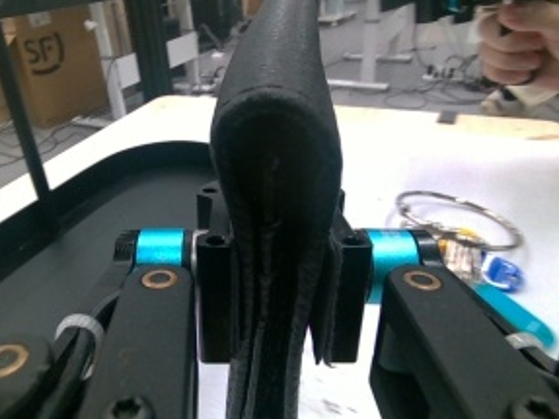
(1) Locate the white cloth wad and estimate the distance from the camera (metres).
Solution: No white cloth wad in this image.
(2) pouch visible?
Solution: Yes.
